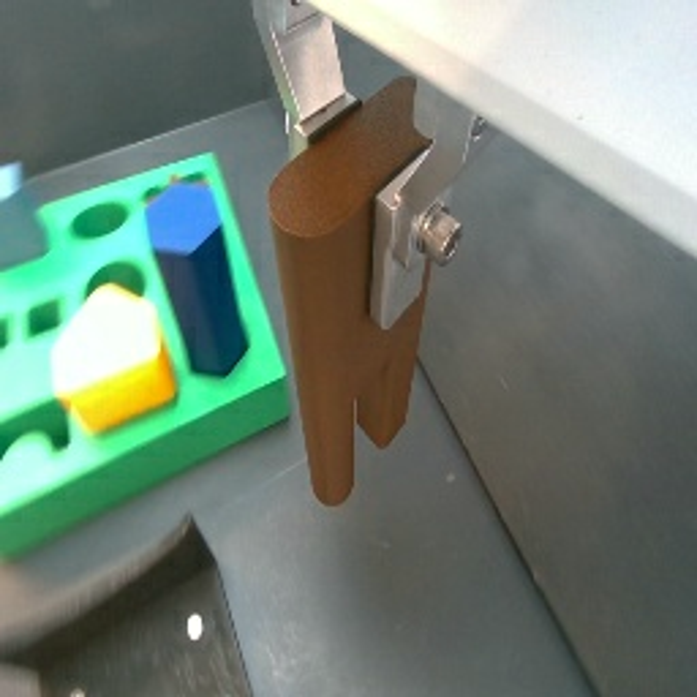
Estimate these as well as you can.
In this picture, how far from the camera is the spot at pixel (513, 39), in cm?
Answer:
6.9 centimetres
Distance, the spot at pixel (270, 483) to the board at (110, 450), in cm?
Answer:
11.9 centimetres
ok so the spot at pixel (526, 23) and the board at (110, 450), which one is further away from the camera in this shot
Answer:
the board at (110, 450)
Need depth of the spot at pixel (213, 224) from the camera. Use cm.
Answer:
25.7 centimetres
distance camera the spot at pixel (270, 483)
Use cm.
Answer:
34.3 centimetres
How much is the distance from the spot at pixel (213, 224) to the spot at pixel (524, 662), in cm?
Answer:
30.2 centimetres
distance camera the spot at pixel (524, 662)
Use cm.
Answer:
29.2 centimetres
